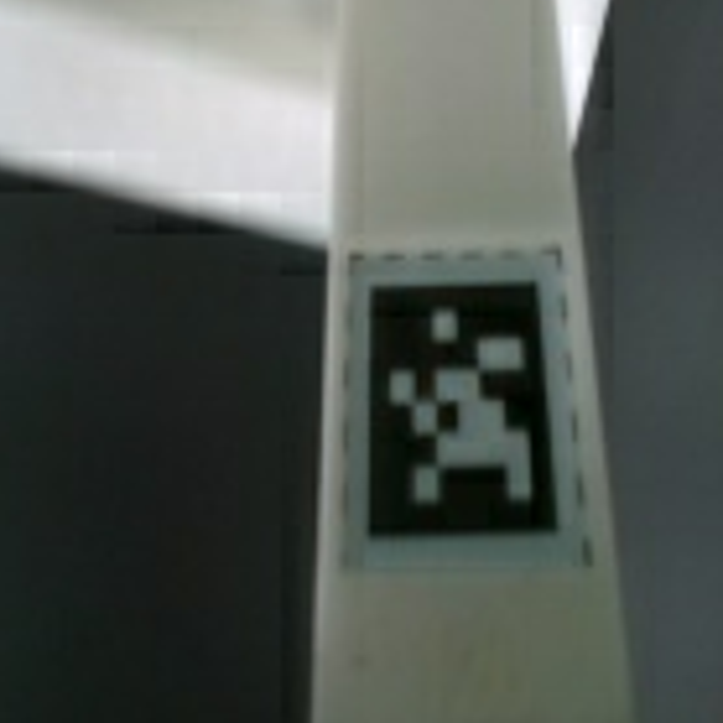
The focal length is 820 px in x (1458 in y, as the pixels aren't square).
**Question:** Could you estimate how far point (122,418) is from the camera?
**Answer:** 11.9 inches

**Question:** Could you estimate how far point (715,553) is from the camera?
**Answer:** 13.2 inches

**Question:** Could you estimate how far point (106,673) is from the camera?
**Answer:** 14.2 inches

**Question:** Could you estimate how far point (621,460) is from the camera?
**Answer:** 12.3 inches

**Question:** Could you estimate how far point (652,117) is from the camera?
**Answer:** 10.0 inches

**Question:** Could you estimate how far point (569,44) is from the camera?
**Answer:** 8.4 inches

